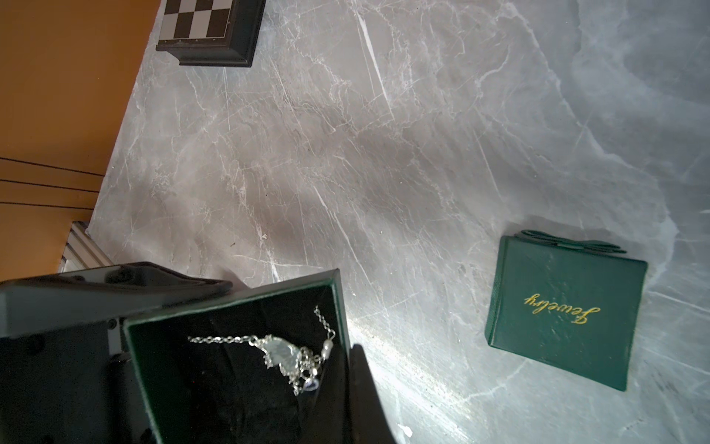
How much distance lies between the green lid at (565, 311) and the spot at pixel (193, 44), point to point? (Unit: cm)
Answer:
50.0cm
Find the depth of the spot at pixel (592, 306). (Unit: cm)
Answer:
18.1cm
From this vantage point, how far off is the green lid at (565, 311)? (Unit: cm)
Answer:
18.8cm
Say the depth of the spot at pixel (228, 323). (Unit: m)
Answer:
0.106m
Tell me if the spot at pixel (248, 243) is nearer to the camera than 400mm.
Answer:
Yep
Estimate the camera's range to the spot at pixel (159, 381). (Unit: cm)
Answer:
9.7cm
